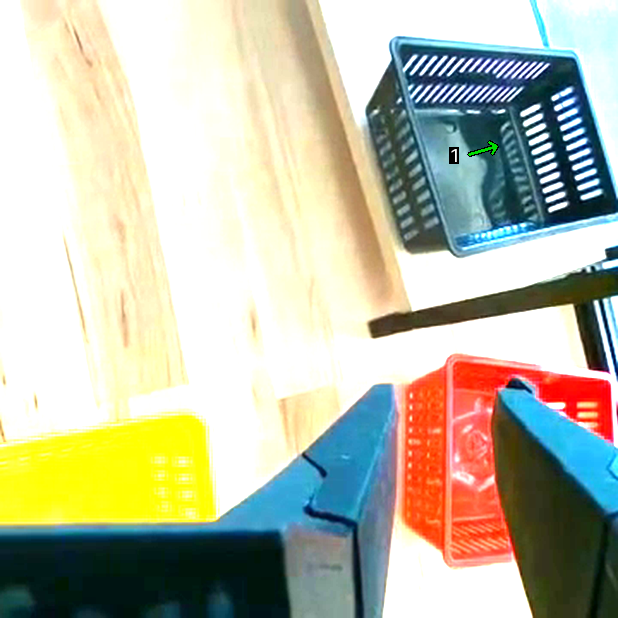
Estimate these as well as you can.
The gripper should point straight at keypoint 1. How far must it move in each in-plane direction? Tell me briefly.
That's 6.1 cm to the right and 2.6 cm up.
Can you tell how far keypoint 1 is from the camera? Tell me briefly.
About 39.4 cm from the camera.
